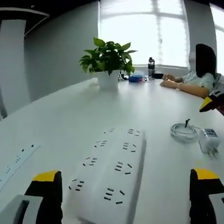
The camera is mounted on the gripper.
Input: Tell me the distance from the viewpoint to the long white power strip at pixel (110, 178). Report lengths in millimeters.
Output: 125 millimeters
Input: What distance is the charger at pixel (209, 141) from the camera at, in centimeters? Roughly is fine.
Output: 15 centimeters
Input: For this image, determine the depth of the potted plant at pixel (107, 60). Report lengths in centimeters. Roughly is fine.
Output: 64 centimeters
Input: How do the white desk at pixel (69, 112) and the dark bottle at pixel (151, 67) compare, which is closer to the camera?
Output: the white desk
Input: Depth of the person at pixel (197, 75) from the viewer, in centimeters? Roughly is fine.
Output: 68 centimeters
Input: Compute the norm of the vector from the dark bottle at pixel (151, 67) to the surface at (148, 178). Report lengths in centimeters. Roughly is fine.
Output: 115 centimeters
